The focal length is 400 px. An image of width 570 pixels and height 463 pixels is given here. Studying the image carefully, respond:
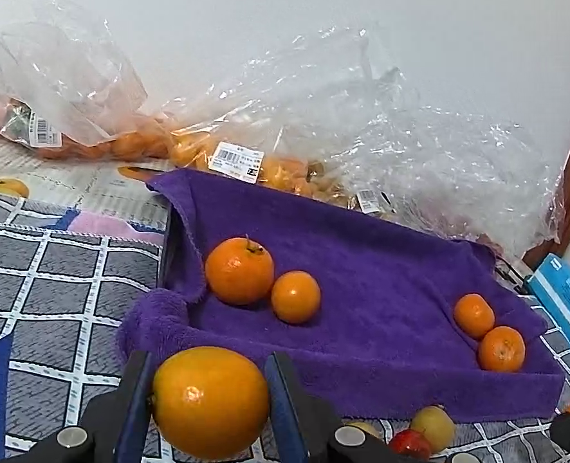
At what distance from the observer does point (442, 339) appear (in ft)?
0.995

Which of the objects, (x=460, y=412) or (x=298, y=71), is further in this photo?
(x=298, y=71)

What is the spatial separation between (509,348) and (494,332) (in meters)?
0.021

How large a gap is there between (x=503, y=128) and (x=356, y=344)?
0.280 meters

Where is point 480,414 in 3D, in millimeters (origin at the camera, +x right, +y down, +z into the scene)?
(141, 120, 229)

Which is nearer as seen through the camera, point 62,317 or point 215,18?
point 62,317

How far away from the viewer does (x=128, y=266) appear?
24.0 centimetres

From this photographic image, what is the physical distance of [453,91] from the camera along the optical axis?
0.550m

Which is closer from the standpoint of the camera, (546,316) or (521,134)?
(521,134)

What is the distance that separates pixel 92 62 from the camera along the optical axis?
275mm

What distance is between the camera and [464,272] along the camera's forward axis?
15.60 inches

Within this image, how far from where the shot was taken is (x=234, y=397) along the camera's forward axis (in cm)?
9.5

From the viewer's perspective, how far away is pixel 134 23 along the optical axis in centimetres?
42.7

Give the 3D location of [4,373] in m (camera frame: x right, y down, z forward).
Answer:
(-0.124, 0.063, 0.136)

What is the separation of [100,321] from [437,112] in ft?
1.332

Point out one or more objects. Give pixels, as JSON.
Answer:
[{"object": "purple towel-lined tray", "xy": [377, 361]}]

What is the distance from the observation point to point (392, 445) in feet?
0.594

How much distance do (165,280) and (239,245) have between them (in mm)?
52
